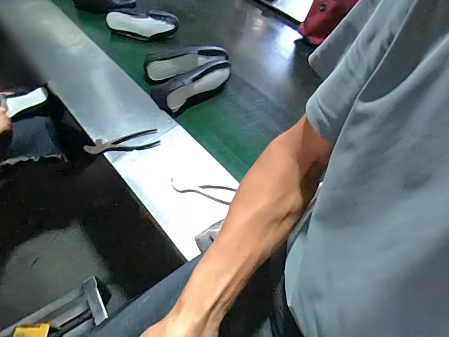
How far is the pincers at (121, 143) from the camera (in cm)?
78.6
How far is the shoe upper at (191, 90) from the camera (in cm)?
92.1
